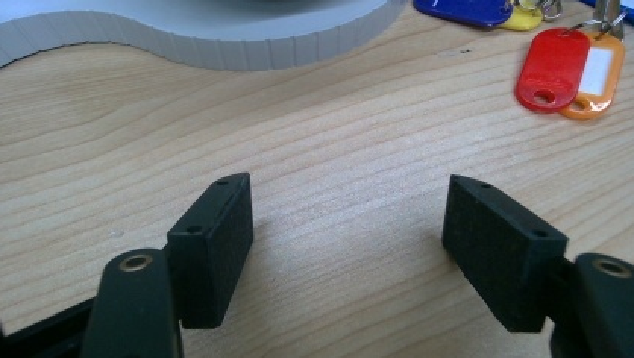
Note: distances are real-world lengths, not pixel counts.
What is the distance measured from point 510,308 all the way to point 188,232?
0.067 metres

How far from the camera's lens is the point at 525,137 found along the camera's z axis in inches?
4.99

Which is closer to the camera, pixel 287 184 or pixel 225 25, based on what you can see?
pixel 287 184

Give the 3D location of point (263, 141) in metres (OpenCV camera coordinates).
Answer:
(-0.021, -0.014, 0.125)

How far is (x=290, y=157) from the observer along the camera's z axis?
12.2cm

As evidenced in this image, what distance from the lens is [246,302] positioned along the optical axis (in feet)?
0.317

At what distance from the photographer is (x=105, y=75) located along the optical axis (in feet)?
0.465

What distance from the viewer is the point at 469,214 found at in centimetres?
8.0

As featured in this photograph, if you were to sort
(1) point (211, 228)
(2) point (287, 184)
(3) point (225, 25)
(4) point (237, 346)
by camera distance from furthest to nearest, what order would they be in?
(3) point (225, 25), (2) point (287, 184), (4) point (237, 346), (1) point (211, 228)

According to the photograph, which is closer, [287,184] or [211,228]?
[211,228]

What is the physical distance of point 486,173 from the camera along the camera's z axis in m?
0.119

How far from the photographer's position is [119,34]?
0.147m

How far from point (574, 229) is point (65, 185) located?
175mm

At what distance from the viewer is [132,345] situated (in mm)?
45

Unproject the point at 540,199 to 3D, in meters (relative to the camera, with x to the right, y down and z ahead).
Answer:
(0.078, 0.007, 0.114)

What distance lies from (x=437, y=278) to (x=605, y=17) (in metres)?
0.144

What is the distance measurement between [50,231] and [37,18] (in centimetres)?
9.7
